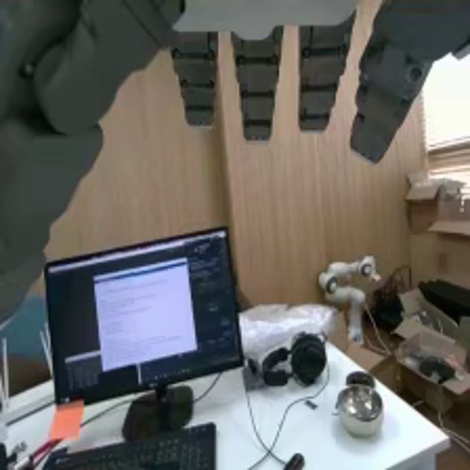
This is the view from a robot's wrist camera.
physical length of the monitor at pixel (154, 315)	21.1 in
